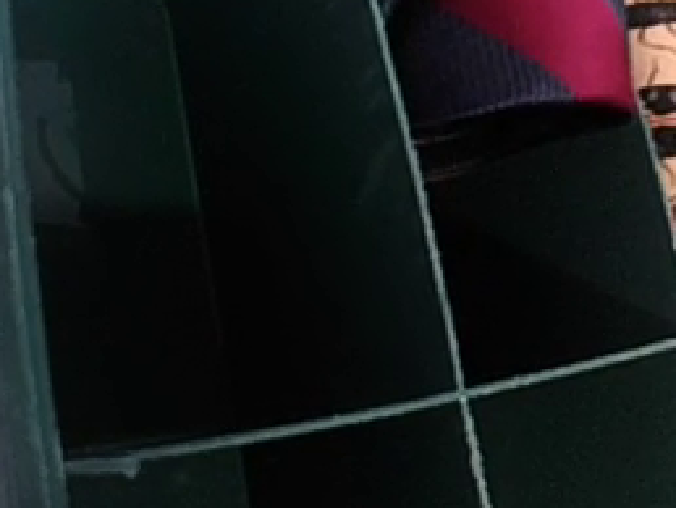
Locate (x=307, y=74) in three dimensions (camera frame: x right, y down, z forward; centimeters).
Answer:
(-0.5, -2.9, 14.1)

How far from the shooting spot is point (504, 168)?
0.589 feet

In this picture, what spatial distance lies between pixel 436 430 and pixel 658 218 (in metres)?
0.062

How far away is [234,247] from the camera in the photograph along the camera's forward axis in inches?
6.36

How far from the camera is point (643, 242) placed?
15.7 centimetres

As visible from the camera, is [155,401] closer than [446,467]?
No

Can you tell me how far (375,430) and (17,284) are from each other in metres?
0.071

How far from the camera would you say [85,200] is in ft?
0.521

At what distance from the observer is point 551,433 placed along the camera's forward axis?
17.2cm

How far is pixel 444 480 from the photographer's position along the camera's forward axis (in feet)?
0.396

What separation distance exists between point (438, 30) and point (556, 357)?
0.224ft

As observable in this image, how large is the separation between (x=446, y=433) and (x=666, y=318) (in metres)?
0.056

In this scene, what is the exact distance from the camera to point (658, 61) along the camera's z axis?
0.530 feet

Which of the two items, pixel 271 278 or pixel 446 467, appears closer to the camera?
pixel 446 467

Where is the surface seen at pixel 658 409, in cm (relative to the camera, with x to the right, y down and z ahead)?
(5.9, 2.8, 15.5)

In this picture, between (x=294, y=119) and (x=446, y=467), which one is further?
(x=294, y=119)

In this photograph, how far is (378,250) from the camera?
13.0cm

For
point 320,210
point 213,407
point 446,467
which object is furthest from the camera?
point 213,407

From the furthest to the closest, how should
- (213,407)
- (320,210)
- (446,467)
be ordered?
(213,407), (320,210), (446,467)

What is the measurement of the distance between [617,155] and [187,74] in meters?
0.084

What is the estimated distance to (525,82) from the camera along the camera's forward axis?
0.137 m

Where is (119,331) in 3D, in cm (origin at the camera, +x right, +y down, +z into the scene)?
(-3.9, 1.4, 15.7)
